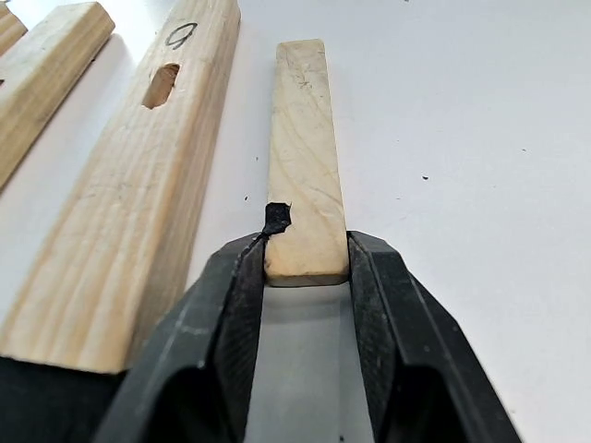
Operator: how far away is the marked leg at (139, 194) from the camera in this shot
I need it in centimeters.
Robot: Close to 9.7cm.
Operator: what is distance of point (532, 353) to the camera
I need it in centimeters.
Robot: 8.3cm or so.
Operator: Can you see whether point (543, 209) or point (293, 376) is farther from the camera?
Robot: Point (543, 209) sits farther back.
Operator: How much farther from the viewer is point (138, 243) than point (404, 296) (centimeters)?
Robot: Point (138, 243) sits 2.3cm further back.
